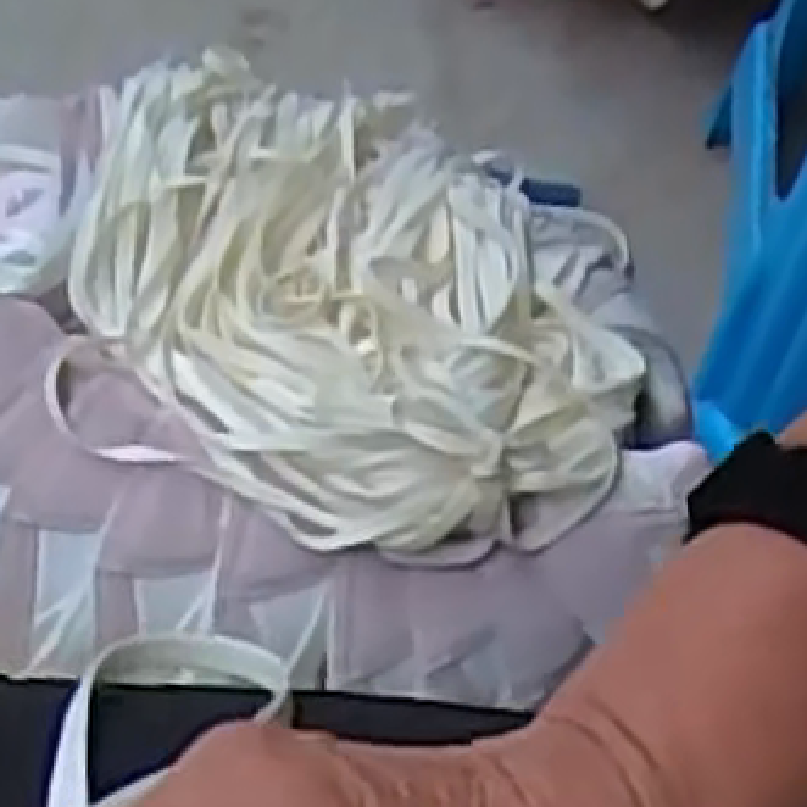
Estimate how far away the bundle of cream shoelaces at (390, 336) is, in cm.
78.0
